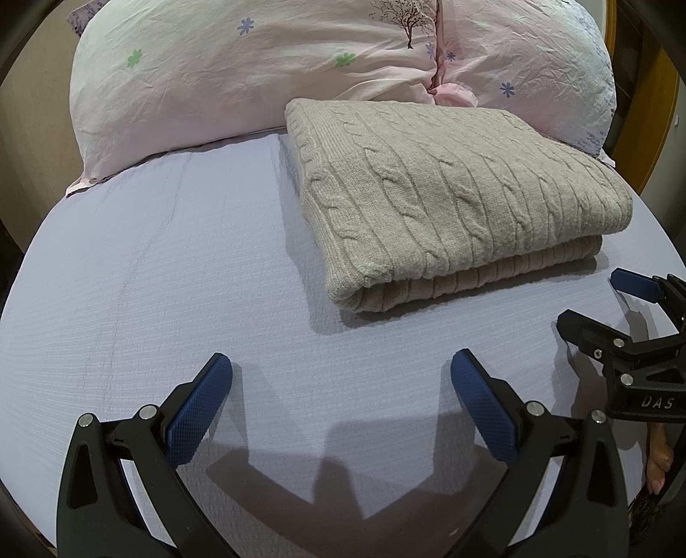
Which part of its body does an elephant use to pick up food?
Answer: Its trunk
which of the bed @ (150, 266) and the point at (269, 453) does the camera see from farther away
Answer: bed @ (150, 266)
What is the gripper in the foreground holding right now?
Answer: Nothing, its jaws are empty.
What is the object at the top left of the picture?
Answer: It is a pale pillow with small printed flowers on it.
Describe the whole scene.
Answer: A folded beige cable-knit item lies on a bed with a pale lavender sheet, in front of light pillows with a floral print. Black gripper jaws with blue pads reach in from the bottom, and part of another black gripper shows at the right edge, with someone's fingers below it.
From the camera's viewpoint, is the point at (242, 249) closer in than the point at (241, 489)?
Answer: No.
